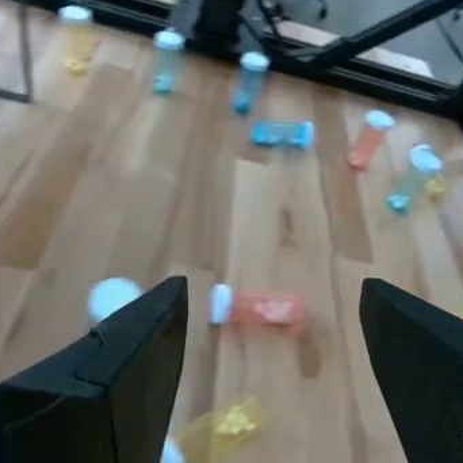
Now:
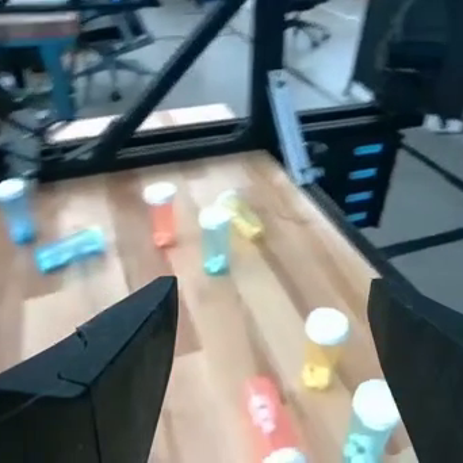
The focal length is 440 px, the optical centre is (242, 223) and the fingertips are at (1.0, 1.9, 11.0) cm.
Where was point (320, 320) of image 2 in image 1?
out of view
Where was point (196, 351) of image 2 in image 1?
[369, 263]
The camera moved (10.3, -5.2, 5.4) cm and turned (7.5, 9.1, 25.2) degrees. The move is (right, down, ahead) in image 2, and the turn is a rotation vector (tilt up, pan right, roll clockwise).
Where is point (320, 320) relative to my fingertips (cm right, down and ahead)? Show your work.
Same point in image 1: out of view, so can't triangulate
Depth ≈ 29.1 cm
Right of the camera = (x - centre x) · depth / focal length = (320 - 242) · 29.1 / 440 = 5.2 cm
Down from the camera = (y - centre y) · depth / focal length = (320 - 223) · 29.1 / 440 = 6.4 cm
From the fingertips = (right, down, depth) - fingertips = (5.2, 6.4, 29.1) - (1.0, 1.9, 11.0) = (4.2, 4.5, 18.1) cm
Between the fingers? no
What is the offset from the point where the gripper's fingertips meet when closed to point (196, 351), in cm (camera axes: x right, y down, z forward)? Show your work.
Same point in image 1: (369, 263)
Lens distortion: small
With the camera's turn undone = (369, 263) rotated by (-7.5, -9.1, -25.2) degrees = (316, 276)
Disparity in x = 316 - 196 = 120 px
Pixels from centre = 316 - 242 = 74 px
Depth = (focal length · move right - pixels from centre · move ahead) / disparity = (440 · 10.3 - 74 · 5.4) / 120 = (4532 - 399.6) / 120 = 4132.4 / 120 = 34.4 cm
Right of the camera = (x - centre x) · depth / focal length = (196 - 242) · 34.4 / 440 = -3.6 cm
Down from the camera = (y - centre y) · depth / focal length = (351 - 223) · 34.4 / 440 = 10.0 cm
From the fingertips = (right, down, depth) - fingertips = (-3.6, 10.0, 34.4) - (1.0, 1.9, 11.0) = (-4.6, 8.1, 23.4) cm
Between the fingers? no
